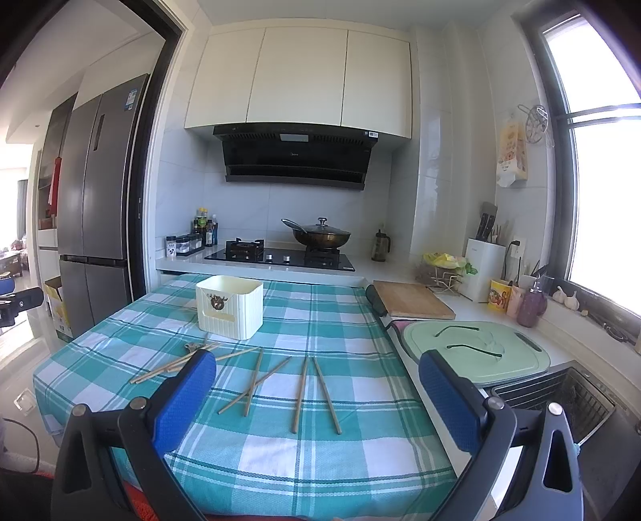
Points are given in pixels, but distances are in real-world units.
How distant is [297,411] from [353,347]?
0.878ft

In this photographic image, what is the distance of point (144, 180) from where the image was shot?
884mm

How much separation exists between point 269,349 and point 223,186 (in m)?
1.337

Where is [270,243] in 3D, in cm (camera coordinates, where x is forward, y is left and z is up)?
(161.0, 30.6, 22.2)

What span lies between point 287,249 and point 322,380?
1154 millimetres

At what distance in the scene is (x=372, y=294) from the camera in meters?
0.872

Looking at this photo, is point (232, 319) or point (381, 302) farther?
point (381, 302)

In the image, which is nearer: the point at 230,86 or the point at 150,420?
the point at 150,420

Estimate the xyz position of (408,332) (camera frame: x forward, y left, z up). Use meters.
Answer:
(0.543, -0.217, -0.130)

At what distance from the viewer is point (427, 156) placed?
3.304 ft

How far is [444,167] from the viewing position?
101.7 centimetres

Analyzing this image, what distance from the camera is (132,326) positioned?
551mm

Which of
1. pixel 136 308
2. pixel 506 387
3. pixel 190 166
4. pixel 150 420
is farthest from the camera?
pixel 190 166

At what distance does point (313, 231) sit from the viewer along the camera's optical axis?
1.208 metres

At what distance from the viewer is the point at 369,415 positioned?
37.7 centimetres

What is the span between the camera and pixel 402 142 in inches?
46.10

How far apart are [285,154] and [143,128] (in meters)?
0.825

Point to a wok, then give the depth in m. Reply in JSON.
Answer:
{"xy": [320, 236], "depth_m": 1.206}
